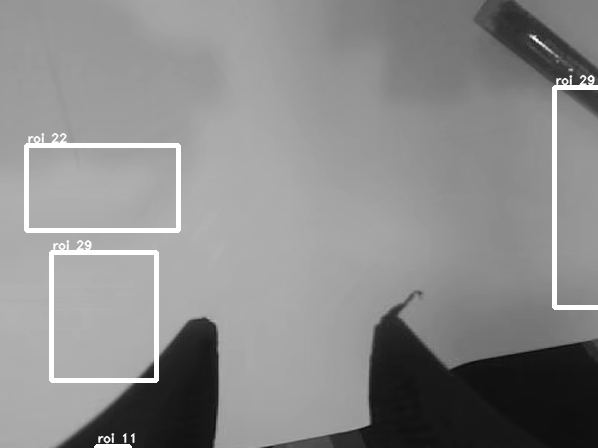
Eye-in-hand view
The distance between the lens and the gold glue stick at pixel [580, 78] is two hundred fifty-three millimetres.
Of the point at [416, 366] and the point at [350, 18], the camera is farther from the point at [350, 18].
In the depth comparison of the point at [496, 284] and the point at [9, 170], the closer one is the point at [9, 170].
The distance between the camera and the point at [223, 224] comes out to two hundred fifty-eight millimetres.
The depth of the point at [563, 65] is two hundred fifty-one millimetres.
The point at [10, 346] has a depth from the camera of two hundred fifty-eight millimetres.
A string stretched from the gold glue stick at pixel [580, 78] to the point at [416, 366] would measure two hundred three millimetres.
